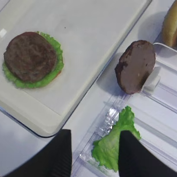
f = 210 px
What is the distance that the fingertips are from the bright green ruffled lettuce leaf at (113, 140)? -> 188 millimeters.
